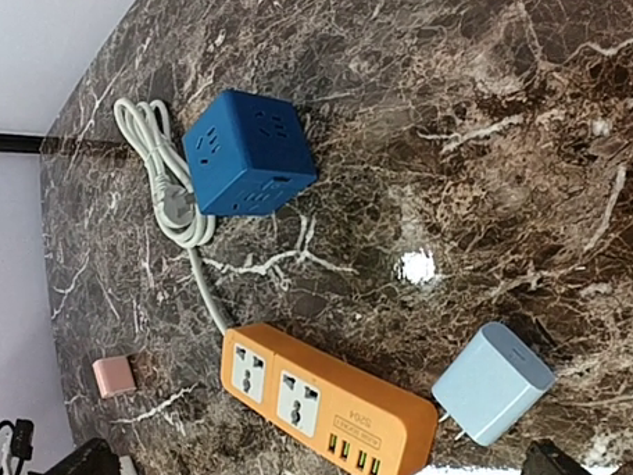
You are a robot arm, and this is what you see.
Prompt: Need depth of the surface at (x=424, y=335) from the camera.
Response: About 9.9 inches.

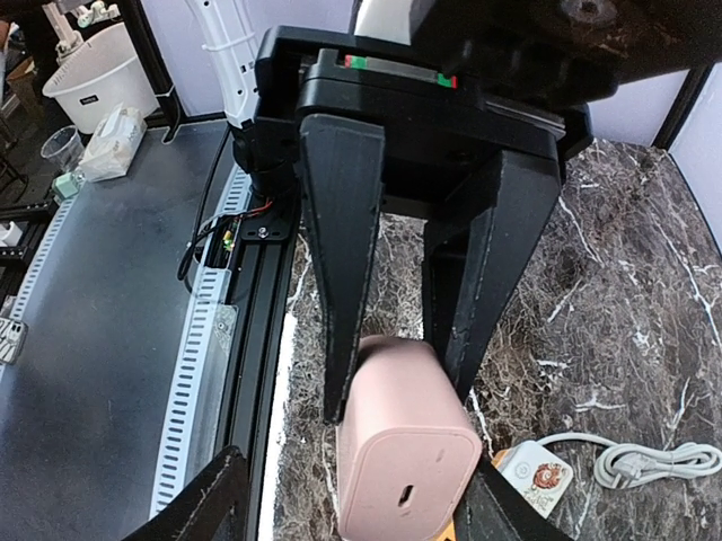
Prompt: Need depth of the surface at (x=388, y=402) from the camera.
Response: About 3.1 inches.

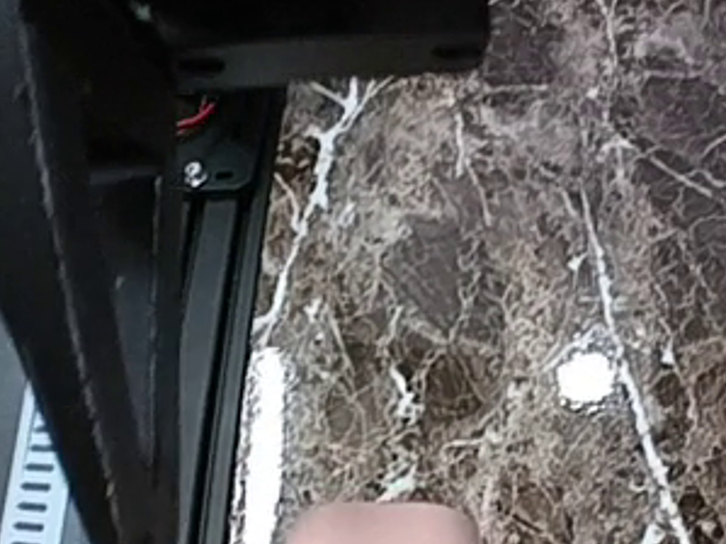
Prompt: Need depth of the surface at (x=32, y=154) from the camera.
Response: About 3.0 inches.

